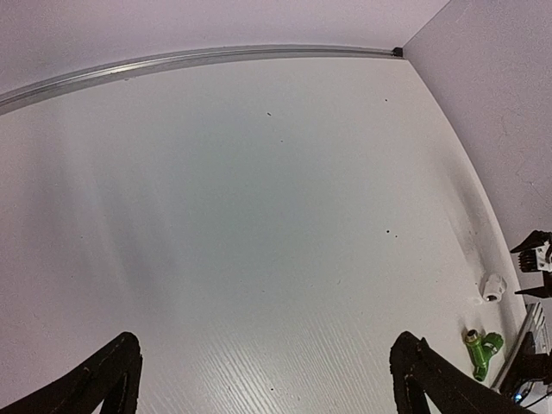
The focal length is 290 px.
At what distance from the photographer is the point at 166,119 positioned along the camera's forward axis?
12.58 inches

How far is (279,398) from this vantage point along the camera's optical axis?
25.7 centimetres

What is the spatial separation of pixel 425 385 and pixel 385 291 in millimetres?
306

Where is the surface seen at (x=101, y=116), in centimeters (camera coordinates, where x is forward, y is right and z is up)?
(29.0, -19.2, 9.8)

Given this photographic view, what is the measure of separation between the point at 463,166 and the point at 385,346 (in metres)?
0.434

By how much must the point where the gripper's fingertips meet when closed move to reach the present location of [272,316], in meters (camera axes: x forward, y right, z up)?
(0.193, 0.003, -0.066)

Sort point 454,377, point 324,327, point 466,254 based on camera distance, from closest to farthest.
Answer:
point 454,377 → point 324,327 → point 466,254

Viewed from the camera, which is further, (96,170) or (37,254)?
(96,170)

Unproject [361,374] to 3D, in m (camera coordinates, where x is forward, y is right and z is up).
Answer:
(0.297, 0.111, -0.206)

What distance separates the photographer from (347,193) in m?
0.379

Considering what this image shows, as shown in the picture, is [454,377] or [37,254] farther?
[37,254]

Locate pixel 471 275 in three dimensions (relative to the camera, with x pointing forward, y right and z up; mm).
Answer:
(432, 366, -133)

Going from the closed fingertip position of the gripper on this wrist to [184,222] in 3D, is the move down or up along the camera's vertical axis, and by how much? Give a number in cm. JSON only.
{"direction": "up", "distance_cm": 3.0}

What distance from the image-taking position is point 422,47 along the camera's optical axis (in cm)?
58.4

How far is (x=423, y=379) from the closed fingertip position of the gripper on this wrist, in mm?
53

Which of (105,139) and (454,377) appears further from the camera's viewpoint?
(105,139)

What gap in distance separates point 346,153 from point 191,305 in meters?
0.286

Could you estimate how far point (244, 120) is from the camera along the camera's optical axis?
14.12 inches

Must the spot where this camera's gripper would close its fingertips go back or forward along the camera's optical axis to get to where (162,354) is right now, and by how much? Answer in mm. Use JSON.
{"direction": "forward", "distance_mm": 142}

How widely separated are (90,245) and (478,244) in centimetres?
62.5

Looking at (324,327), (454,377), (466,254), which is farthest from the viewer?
(466,254)

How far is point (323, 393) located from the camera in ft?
0.900

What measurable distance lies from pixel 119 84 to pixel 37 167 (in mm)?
141

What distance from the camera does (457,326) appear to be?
0.381 m

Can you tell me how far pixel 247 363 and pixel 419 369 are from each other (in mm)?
228

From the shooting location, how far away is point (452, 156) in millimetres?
530

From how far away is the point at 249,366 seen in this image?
26.0 centimetres
